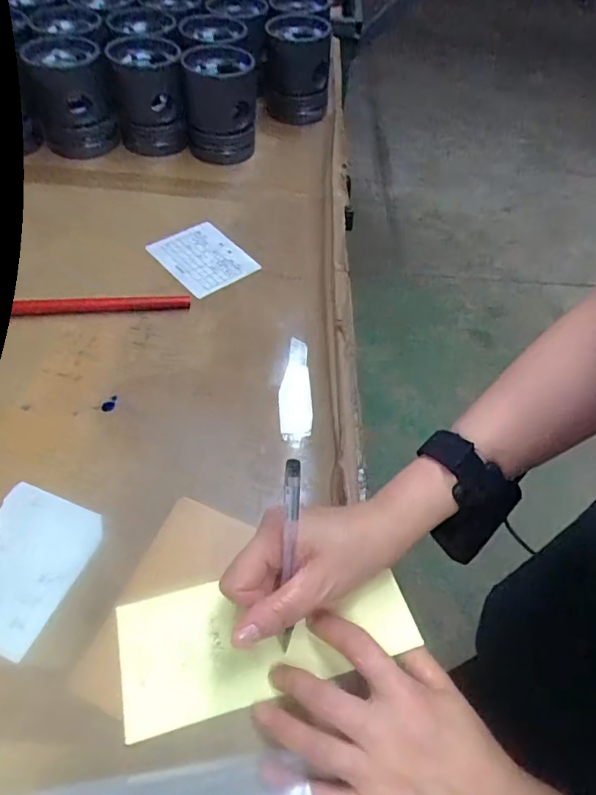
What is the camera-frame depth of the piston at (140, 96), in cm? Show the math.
Edges: (140, 36), (153, 157)
Real size across the view ~ 16.6 cm
Size in pixels = sqrt((153 - 140)**2 + (157 - 36)**2) = 122 px
Focal length ~ 520 px
Depth = focal length * real size / size in pixels = 520 * 16.6 / 122 = 70.8 cm
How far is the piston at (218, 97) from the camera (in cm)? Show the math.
Edges: (216, 44), (228, 165)
Real size across the view ~ 16.6 cm
Size in pixels = sqrt((228 - 216)**2 + (165 - 44)**2) = 122 px
Depth = focal length * real size / size in pixels = 520 * 16.6 / 122 = 70.8 cm
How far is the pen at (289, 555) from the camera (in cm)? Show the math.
Edges: (292, 459), (285, 650)
Real size across the view ~ 11.5 cm
Size in pixels = sqrt((292 - 285)**2 + (650 - 459)**2) = 191 px
Depth = focal length * real size / size in pixels = 520 * 11.5 / 191 = 31.3 cm
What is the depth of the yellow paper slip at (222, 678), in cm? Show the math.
Edges: (120, 676), (399, 586)
Real size across the view ~ 19.5 cm
Size in pixels = sqrt((399 - 120)**2 + (676 - 586)**2) = 293 px
Depth = focal length * real size / size in pixels = 520 * 19.5 / 293 = 34.6 cm
